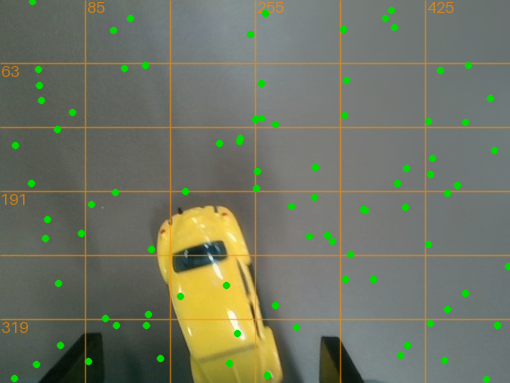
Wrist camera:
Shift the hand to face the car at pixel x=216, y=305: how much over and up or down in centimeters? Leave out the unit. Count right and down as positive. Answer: 0.0, -1.3
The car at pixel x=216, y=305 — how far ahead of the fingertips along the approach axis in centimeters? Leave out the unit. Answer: 1.2
